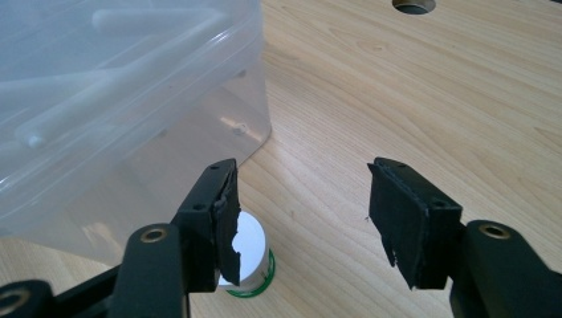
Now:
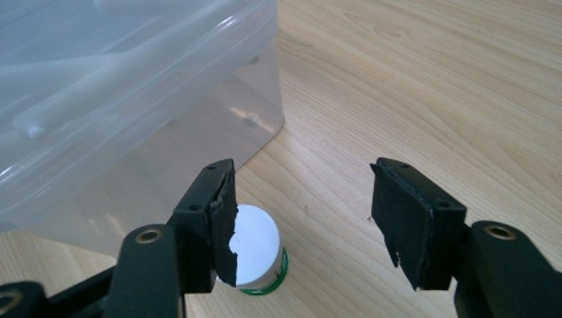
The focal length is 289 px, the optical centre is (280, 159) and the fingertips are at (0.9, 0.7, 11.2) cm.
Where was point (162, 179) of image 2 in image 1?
[153, 188]
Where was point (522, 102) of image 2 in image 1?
[493, 112]
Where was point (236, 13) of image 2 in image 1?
[225, 31]
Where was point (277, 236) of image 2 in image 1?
[264, 240]
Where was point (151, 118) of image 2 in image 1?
[144, 128]
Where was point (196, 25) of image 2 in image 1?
[188, 42]
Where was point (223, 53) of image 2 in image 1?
[213, 67]
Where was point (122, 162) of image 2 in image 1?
[115, 170]
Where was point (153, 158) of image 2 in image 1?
[144, 167]
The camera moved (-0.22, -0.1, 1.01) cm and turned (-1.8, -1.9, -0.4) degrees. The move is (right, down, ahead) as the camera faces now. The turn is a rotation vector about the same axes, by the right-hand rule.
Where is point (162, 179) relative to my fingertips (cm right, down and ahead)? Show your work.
In image 1: (153, 188)
Lens distortion: small
Corrected for the turn = (153, 188) rotated by (1.8, 1.9, 0.4) degrees = (164, 178)
Shift in x = 164 − 162 = 2 px, too small to triangulate
Depth ≈ 17.1 cm
Right of the camera = (x − centre x) × depth ÷ focal length = (162 − 280) × 17.1 ÷ 289 = -7.0 cm
Down from the camera = (y − centre y) × depth ÷ focal length = (179 − 159) × 17.1 ÷ 289 = 1.2 cm
From the fingertips = (right, down, depth) − fingertips = (-7.0, 1.2, 17.1) − (0.9, 0.7, 11.2) = (-7.9, 0.5, 5.9) cm
Between the fingers? no
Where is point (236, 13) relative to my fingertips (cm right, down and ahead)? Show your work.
In image 1: (225, 31)
Lens distortion: small
Corrected for the turn = (225, 31) rotated by (1.8, 1.9, 0.4) degrees = (235, 20)
Shift in y = 20 − 13 = 7 px, too small to triangulate
Depth ≈ 14.0 cm
Right of the camera = (x − centre x) × depth ÷ focal length = (236 − 280) × 14.0 ÷ 289 = -2.1 cm
Down from the camera = (y − centre y) × depth ÷ focal length = (13 − 159) × 14.0 ÷ 289 = -7.1 cm
From the fingertips = (right, down, depth) − fingertips = (-2.1, -7.1, 14.0) − (0.9, 0.7, 11.2) = (-3.0, -7.8, 2.8) cm
Between the fingers? no
